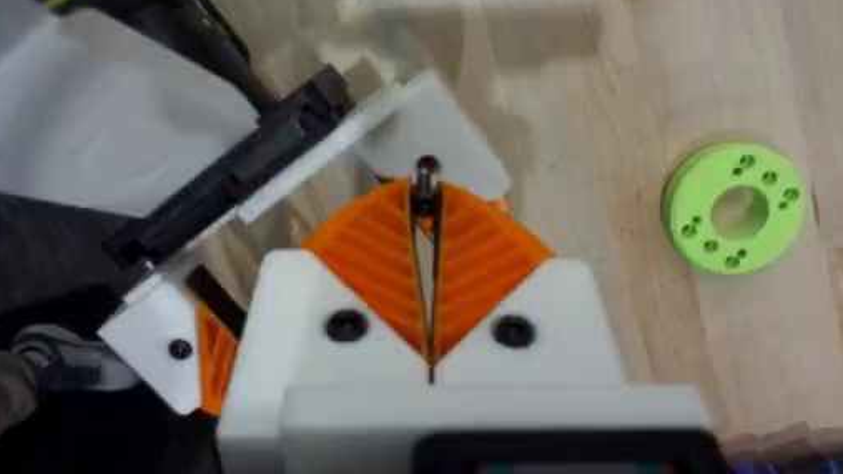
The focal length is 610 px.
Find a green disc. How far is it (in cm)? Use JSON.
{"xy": [734, 197], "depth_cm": 41.5}
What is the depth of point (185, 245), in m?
0.240
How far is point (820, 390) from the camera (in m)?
0.449
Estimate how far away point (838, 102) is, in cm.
40.2
